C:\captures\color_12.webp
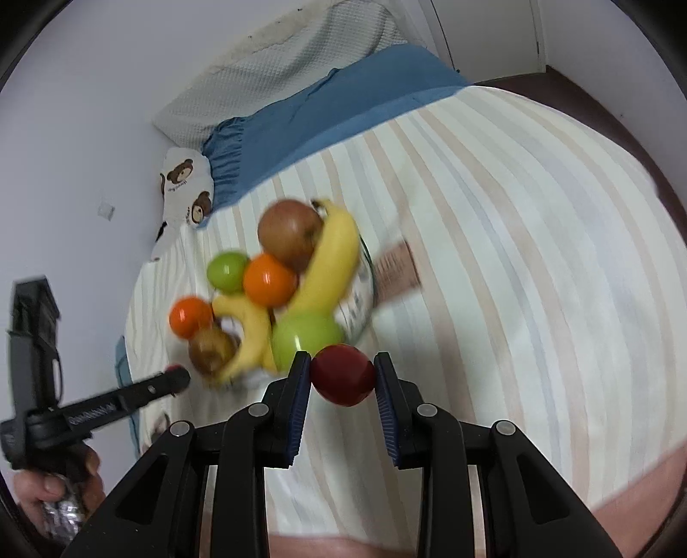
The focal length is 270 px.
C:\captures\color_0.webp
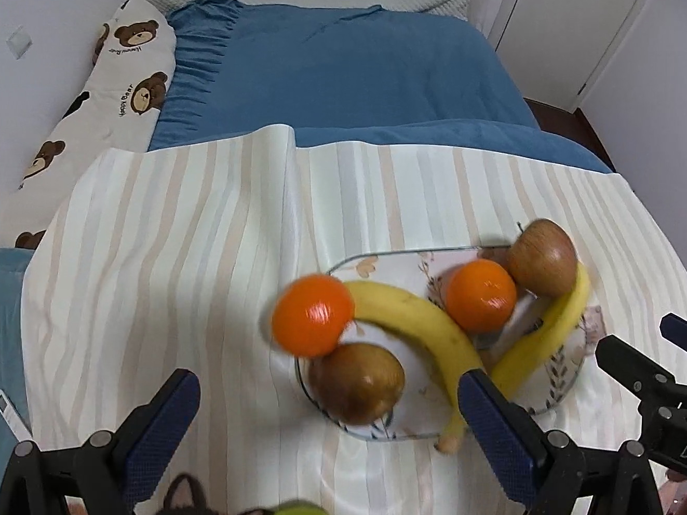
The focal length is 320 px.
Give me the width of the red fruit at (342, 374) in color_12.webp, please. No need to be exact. approximately 3 cm
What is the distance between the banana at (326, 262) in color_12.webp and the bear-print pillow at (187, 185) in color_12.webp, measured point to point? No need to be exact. approximately 117 cm
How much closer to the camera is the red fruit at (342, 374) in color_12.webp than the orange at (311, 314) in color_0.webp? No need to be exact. 9 cm
